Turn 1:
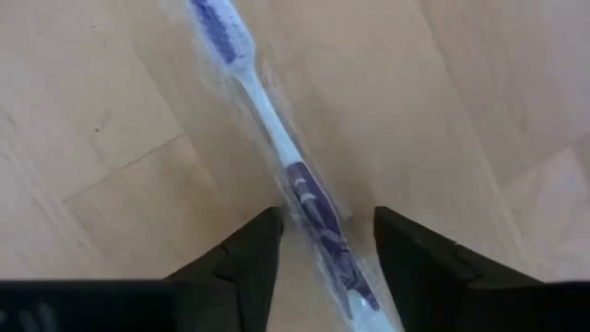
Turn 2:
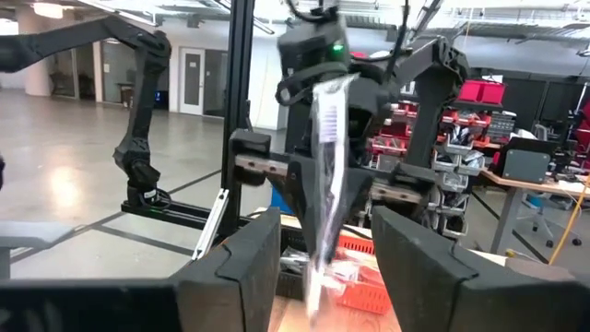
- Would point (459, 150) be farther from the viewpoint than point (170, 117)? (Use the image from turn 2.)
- No
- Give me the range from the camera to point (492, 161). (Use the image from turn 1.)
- ~114 mm
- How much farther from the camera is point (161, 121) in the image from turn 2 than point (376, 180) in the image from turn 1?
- 5198 mm
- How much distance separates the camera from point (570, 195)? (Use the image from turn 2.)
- ~1702 mm
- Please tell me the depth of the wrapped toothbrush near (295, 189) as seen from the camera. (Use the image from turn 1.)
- ~107 mm
